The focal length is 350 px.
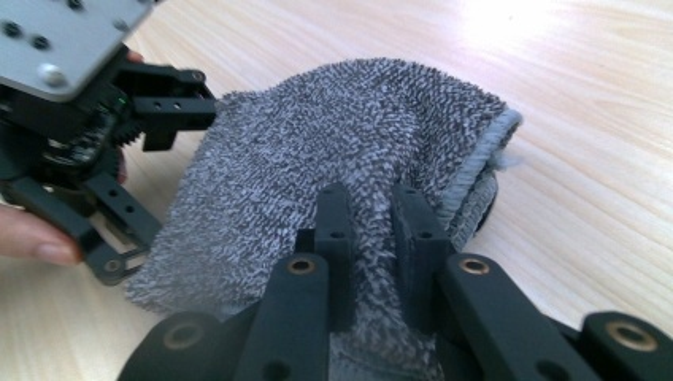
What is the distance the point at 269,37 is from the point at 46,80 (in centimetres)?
21.2

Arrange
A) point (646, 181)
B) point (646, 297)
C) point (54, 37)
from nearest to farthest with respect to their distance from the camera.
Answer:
point (54, 37) → point (646, 297) → point (646, 181)

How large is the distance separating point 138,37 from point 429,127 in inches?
14.14

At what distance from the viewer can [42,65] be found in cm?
12.0

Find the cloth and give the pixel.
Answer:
(318, 159)

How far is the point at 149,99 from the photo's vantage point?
17.8cm

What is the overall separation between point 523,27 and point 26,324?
0.379 metres

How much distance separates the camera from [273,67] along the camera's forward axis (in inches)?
11.08

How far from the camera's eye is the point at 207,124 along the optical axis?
0.660ft

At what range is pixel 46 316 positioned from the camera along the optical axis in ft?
0.664

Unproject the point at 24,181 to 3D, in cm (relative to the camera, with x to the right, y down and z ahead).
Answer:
(-12.5, -0.3, 13.8)

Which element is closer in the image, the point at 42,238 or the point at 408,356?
the point at 408,356

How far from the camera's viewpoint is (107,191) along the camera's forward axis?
0.153 meters

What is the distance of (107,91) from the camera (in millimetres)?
164

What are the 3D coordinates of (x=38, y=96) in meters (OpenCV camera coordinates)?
(-0.106, -0.034, 0.122)

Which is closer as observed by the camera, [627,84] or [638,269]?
[638,269]

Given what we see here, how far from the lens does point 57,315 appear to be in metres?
0.202

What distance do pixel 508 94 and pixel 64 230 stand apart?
0.823 ft
